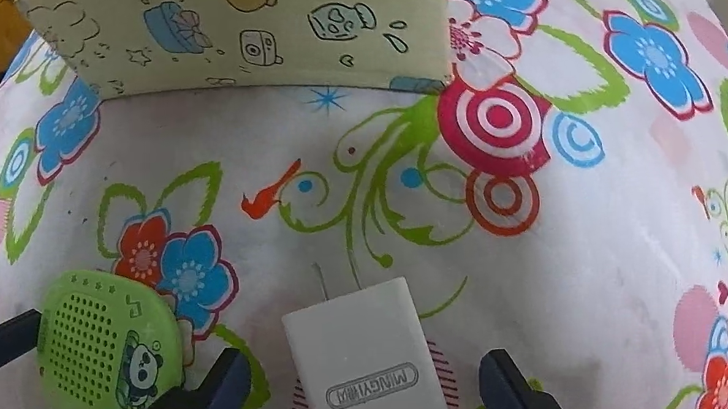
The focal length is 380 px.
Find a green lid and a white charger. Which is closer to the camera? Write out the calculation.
Green lid: at (109, 350), depth ≈ 13.0 cm
White charger: at (361, 356), depth ≈ 10.6 cm
Comparison: 10.6 < 13.0
Closer to the camera: white charger
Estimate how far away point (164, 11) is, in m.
0.110
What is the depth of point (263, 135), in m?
0.159
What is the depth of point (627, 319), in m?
0.121
